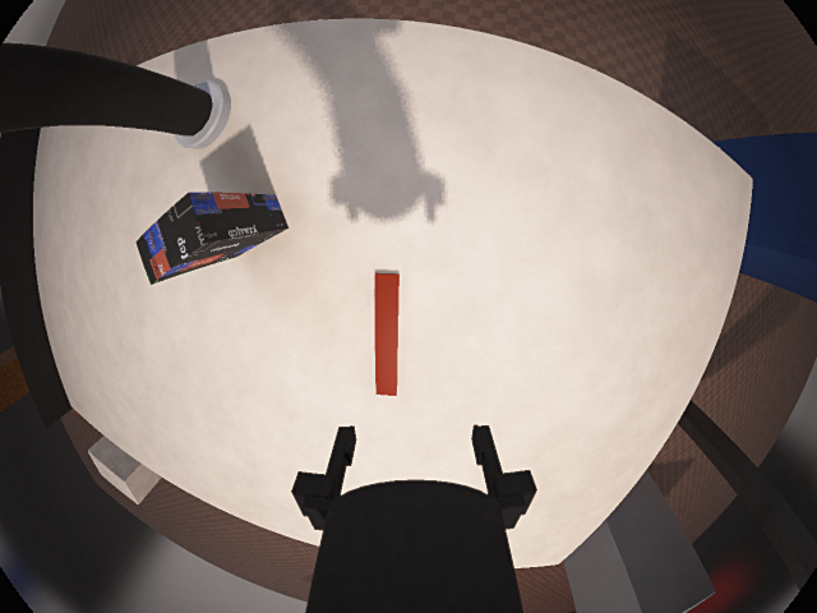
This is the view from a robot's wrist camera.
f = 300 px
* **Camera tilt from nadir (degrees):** 18
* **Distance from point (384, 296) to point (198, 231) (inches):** 7.6
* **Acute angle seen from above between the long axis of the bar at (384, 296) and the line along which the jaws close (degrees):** 87
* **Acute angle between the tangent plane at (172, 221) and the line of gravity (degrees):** 90
